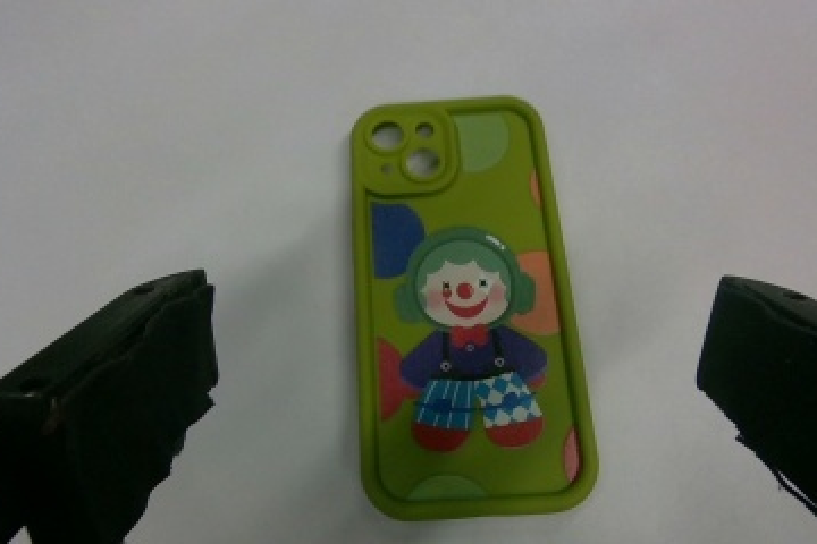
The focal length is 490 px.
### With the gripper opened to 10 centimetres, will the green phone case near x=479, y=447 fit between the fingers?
Yes

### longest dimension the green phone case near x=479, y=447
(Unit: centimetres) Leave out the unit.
14.9

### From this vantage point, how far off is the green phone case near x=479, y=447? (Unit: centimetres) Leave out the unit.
15.8

